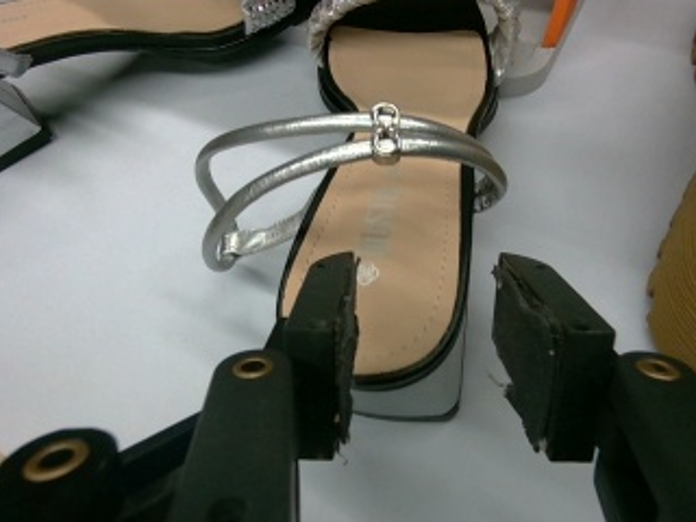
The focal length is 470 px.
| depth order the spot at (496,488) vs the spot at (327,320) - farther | the spot at (496,488) |
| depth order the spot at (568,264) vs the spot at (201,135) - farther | the spot at (201,135) |
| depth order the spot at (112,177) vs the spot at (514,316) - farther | the spot at (112,177) |
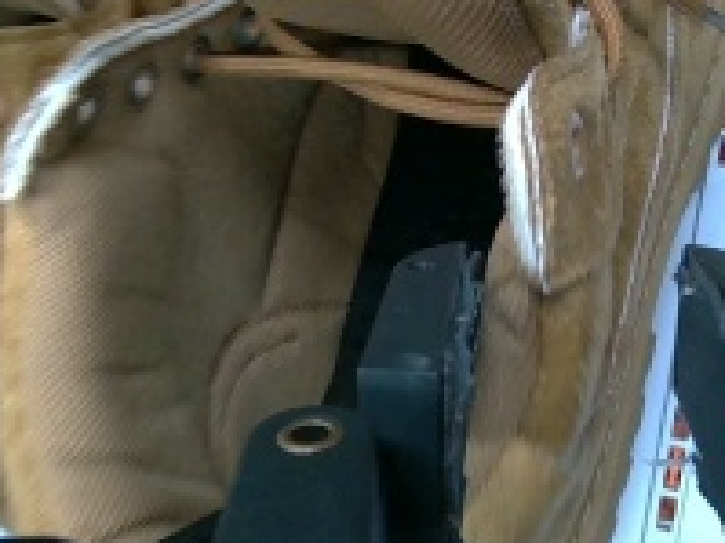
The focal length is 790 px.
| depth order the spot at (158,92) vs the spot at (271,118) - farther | the spot at (271,118) |
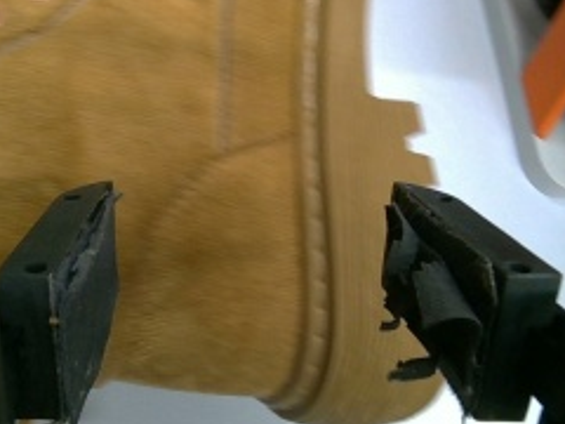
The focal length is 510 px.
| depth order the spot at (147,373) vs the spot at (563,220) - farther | the spot at (563,220) |
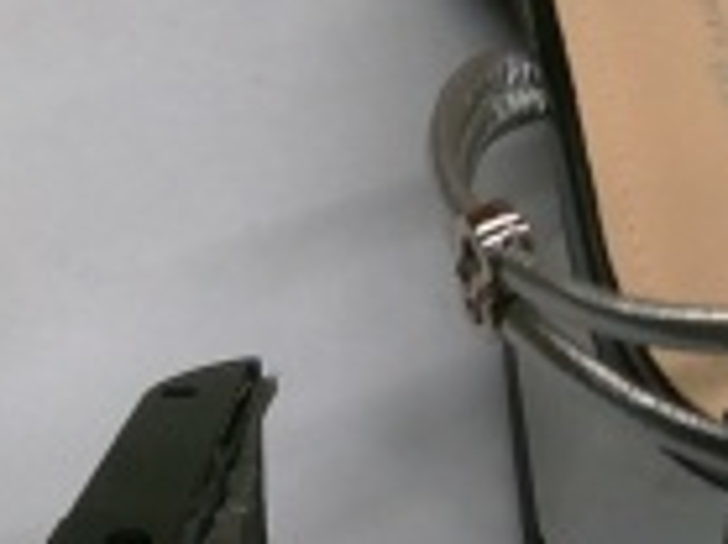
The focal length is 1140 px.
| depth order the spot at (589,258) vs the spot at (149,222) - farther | the spot at (149,222) |
